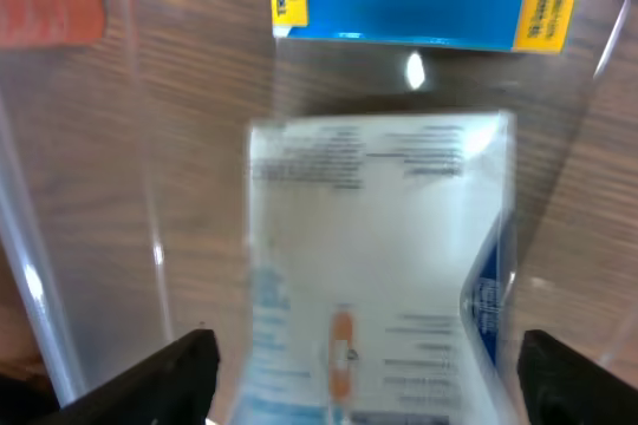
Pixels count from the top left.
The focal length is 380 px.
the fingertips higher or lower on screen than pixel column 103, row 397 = higher
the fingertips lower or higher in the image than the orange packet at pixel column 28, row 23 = lower
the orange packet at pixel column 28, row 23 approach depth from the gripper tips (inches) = 3.2
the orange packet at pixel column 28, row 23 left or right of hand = left
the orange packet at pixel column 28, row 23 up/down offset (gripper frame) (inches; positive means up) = 3.0
